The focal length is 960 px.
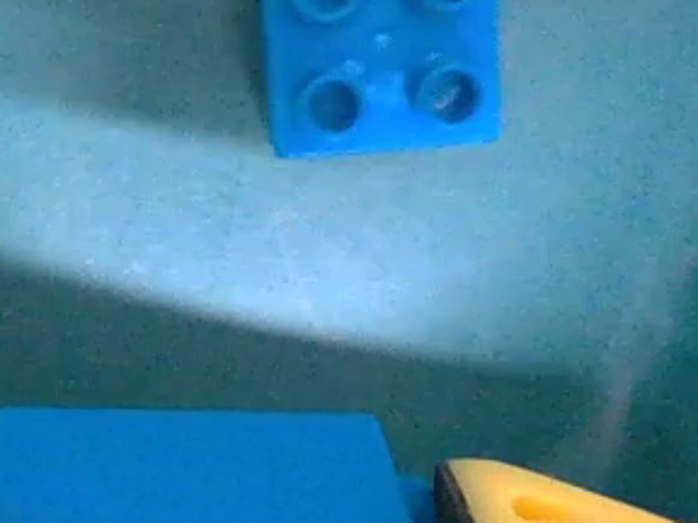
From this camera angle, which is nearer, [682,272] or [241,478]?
[241,478]

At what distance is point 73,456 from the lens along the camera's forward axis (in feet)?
0.268

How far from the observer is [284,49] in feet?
0.419

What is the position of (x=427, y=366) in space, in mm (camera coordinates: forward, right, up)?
(168, 13, -17)

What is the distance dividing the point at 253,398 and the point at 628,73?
8.1 centimetres

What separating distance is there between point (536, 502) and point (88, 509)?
0.123 ft

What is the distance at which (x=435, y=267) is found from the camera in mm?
162

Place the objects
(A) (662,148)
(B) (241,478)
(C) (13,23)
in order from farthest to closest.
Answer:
(A) (662,148)
(C) (13,23)
(B) (241,478)

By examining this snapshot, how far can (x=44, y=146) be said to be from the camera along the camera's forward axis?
14.4cm

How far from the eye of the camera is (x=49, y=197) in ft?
0.484

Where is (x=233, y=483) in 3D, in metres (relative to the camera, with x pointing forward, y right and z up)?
(0.083, -0.010, -0.019)

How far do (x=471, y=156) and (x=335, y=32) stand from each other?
3.8cm

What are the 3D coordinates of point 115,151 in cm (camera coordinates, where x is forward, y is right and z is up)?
(14.7, -3.7, 1.7)

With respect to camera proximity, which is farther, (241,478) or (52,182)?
(52,182)

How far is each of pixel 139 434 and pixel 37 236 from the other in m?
0.073

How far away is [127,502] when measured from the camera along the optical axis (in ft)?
0.258

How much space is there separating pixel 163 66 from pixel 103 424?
2.88 inches

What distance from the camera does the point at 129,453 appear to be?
0.083m

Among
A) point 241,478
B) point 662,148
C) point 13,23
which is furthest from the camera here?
point 662,148

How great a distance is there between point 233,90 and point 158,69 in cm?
1.2

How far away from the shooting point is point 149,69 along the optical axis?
0.143 metres

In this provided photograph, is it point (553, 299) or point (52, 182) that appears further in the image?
point (553, 299)

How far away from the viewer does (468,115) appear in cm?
13.2
